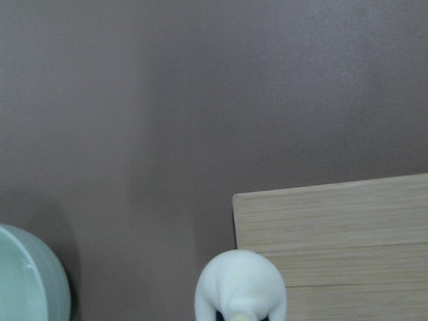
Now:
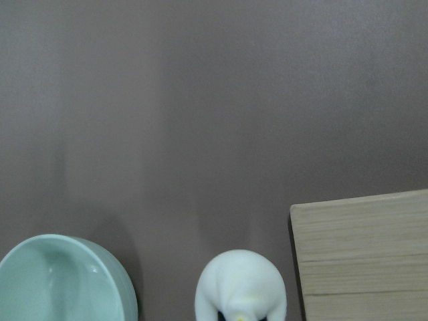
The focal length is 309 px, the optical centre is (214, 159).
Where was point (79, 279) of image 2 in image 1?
[12, 272]
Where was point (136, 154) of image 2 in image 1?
[79, 140]
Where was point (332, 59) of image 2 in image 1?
[283, 44]
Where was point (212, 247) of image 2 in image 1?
[154, 238]
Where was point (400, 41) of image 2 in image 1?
[350, 29]
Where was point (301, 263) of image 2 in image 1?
hidden
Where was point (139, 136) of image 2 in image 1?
[82, 121]
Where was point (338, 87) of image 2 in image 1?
[288, 74]
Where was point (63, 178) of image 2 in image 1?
[0, 164]
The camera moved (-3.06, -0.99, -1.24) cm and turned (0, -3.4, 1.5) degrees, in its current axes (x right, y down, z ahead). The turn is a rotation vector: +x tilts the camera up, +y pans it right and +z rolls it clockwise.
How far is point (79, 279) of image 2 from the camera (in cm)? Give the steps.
Match in image 1: (12, 272)
Lens distortion: small
With the camera's turn undone = (12, 272) rotated by (0, 3.4, -1.5) degrees = (40, 273)
Shift in x = 40 - 79 = -39 px
Pixels from centre = 40 - 214 = -174 px
Depth = (focal length × move right - pixels from centre × move ahead) / shift = (309 × (-3.06) - (-174) × (-1.24)) / (-39) = (-945.54 - 215.76) / (-39) = -1161.3 / (-39) = 29.8 cm
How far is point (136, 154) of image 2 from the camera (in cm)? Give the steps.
Match in image 1: (79, 140)
Lens distortion: small
With the camera's turn undone = (79, 140) rotated by (0, 3.4, -1.5) degrees = (100, 144)
Shift in x = 100 - 136 = -36 px
Pixels from centre = 100 - 214 = -114 px
Depth = (focal length × move right - pixels from centre × move ahead) / shift = (309 × (-3.06) - (-114) × (-1.24)) / (-36) = (-945.54 - 141.36) / (-36) = -1086.9 / (-36) = 30.2 cm
